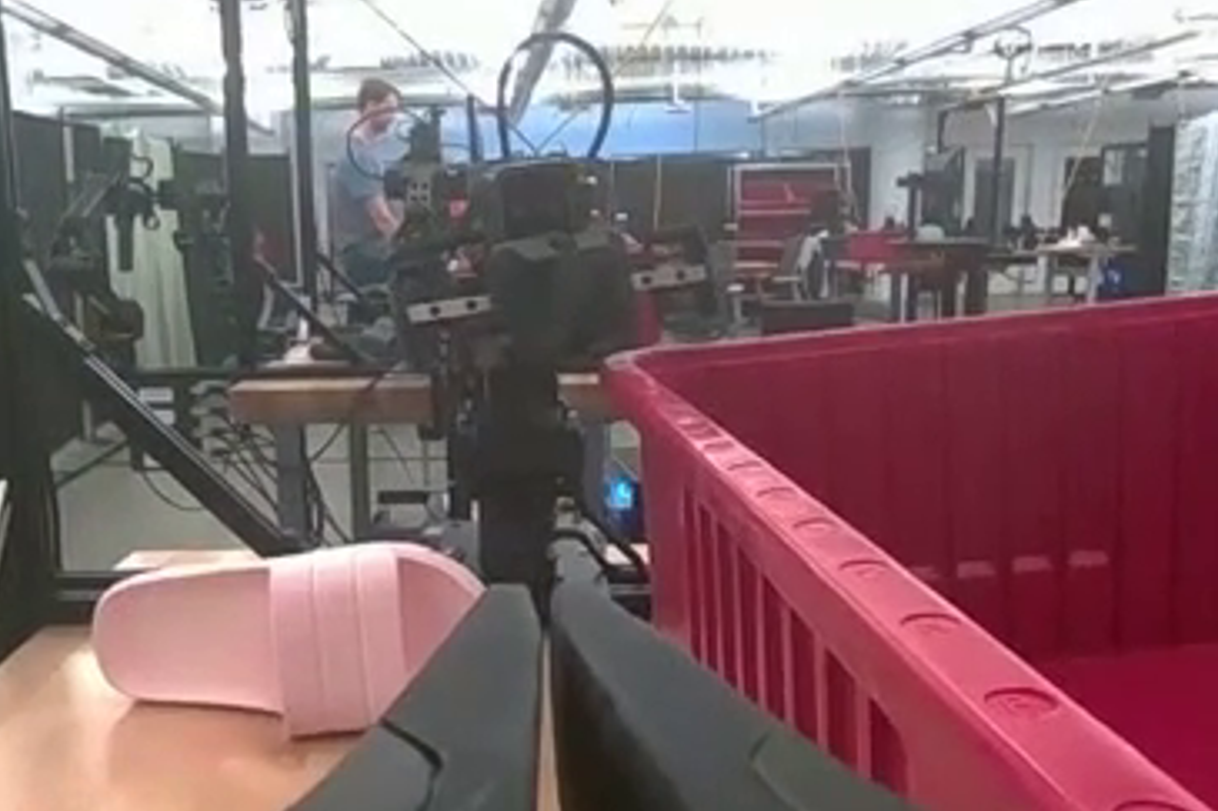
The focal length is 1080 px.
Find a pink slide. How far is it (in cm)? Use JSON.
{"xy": [298, 635], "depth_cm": 59.3}
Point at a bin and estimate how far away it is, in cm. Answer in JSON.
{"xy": [1086, 552], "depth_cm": 62.6}
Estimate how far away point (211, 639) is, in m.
0.634
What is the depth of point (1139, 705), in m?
0.570
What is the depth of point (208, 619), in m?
0.632
